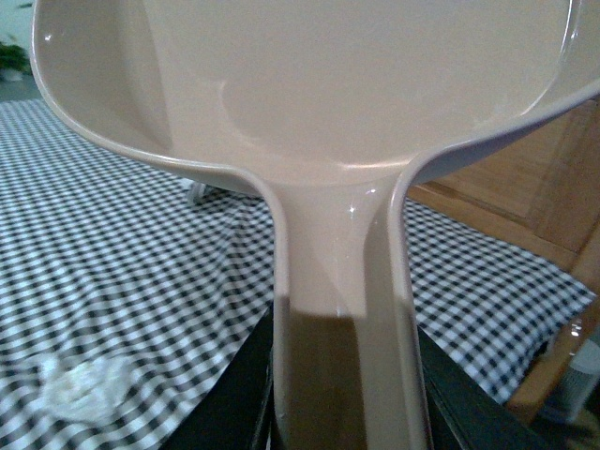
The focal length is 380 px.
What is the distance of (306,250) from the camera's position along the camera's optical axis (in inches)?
3.61

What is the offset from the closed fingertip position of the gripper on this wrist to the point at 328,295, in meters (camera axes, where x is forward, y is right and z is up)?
(-0.012, -0.002, 0.006)

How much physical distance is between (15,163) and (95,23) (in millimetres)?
804

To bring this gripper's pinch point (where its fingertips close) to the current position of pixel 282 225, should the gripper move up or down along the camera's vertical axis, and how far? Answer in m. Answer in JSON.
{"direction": "up", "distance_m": 0.022}

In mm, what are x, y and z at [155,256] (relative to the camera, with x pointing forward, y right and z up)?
(541, -209, -38)

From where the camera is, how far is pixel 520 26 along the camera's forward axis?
0.507 ft

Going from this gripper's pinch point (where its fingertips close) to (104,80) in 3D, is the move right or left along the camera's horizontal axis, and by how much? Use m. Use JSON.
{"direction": "left", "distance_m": 0.095}

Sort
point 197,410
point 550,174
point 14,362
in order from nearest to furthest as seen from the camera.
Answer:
point 197,410
point 14,362
point 550,174

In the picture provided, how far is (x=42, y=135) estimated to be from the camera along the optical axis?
922 mm

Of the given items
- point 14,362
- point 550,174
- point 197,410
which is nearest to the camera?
point 197,410

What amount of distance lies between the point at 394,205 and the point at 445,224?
2.150 feet

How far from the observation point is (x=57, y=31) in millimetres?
152

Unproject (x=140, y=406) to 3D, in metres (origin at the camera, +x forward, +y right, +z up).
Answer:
(0.341, -0.146, -0.162)

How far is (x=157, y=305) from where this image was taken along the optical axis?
0.456 meters

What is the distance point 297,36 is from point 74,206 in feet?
2.055

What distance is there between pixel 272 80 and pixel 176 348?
1.072ft

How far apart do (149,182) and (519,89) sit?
71.9 cm

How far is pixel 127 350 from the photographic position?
396mm

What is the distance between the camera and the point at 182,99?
0.178 meters

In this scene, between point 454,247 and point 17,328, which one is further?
point 454,247

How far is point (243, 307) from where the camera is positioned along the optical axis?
0.461 metres

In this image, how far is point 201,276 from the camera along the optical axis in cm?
50.8

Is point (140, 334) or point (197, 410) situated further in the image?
point (140, 334)

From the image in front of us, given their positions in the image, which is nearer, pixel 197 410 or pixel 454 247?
pixel 197 410

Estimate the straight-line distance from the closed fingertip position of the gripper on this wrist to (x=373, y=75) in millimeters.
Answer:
111

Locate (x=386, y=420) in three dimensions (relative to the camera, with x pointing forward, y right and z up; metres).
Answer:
(0.073, 0.017, -0.038)

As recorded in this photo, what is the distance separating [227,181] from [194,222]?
21.92 inches
